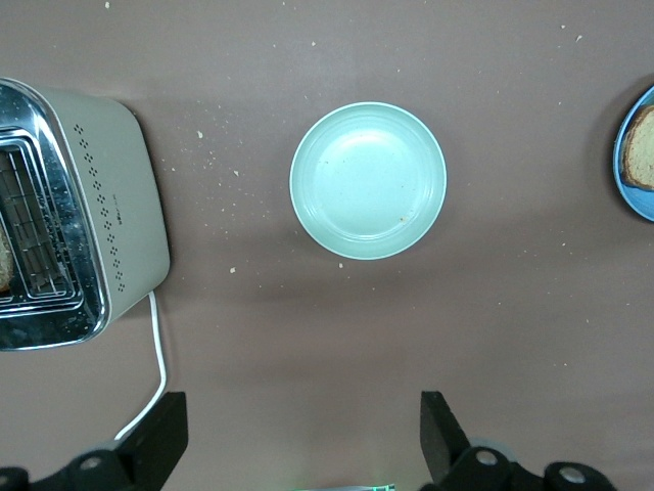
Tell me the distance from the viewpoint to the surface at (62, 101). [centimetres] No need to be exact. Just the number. 36
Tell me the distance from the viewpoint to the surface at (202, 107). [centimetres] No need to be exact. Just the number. 50
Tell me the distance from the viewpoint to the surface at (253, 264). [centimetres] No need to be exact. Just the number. 55
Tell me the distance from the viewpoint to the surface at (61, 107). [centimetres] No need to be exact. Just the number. 35
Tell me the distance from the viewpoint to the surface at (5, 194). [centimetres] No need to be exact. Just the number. 35
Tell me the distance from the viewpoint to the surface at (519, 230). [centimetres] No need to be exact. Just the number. 54
